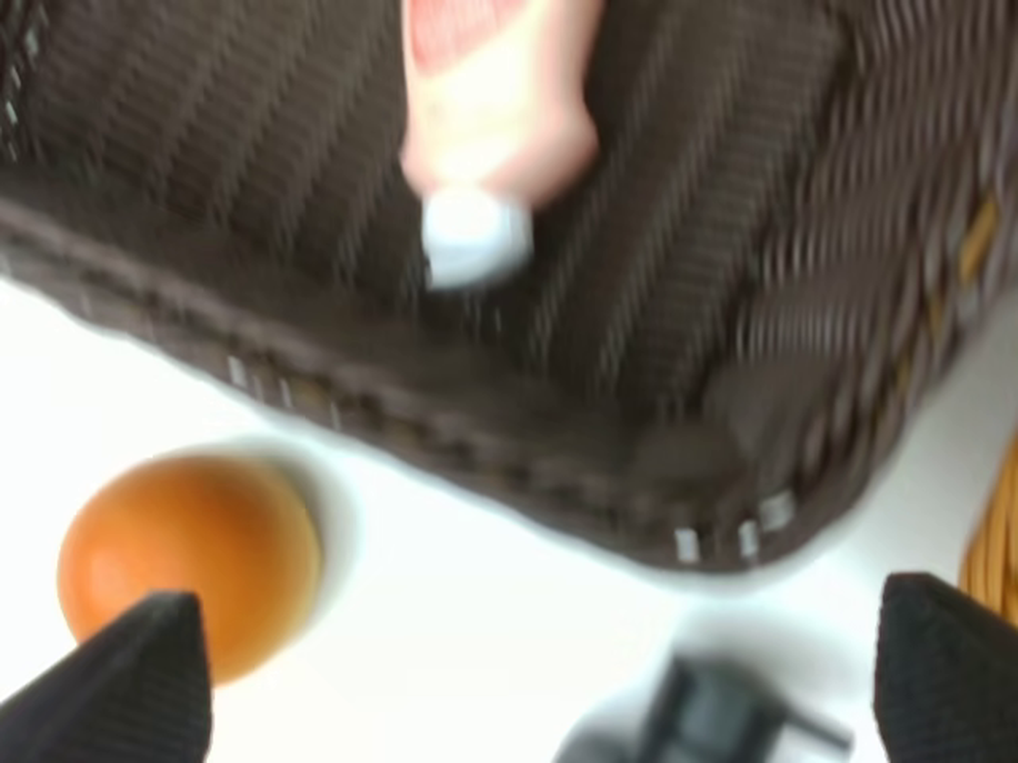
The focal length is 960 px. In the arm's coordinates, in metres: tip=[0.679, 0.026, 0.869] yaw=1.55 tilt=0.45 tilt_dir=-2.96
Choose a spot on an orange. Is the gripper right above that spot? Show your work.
Orange: at (217, 528)
Going straight down, the gripper lands at: (574, 524)
Gap right in the picture ≈ -0.087 m
Gap up in the picture ≈ 0.003 m
Picture right, in the arm's axes = (cos(yaw), sin(yaw)) = (cos(1.55), sin(1.55)) = (0.021, 1.000)
Picture up, in the arm's axes = (-sin(yaw), cos(yaw)) = (-1.000, 0.021)
Move = gap right × picture right + gap up × picture up = -0.087 × (0.021, 1.000) + 0.003 × (-1.000, 0.021) = (-0.005, -0.087) m
Goal = tip + move = (0.679, 0.026) + (-0.005, -0.087) = (0.674, -0.061) m
Length of the move = √((-0.005)² + (-0.087)²) = 0.087 m
Lined up (within 0.02 m)? 0.087 ≥ 0.02, so no
